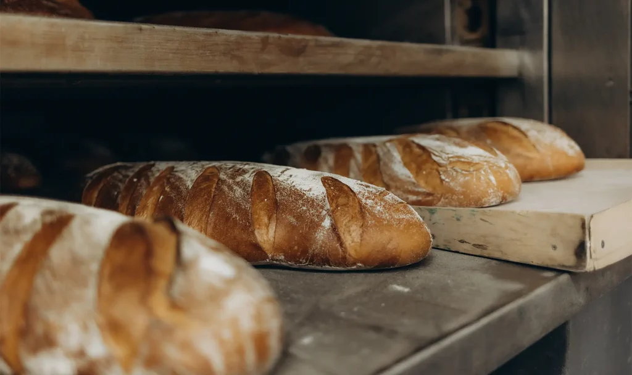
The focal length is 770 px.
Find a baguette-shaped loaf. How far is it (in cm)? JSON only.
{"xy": [269, 212], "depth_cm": 64.3}
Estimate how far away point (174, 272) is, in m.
0.461
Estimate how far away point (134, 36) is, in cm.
60.7
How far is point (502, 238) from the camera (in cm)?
65.8
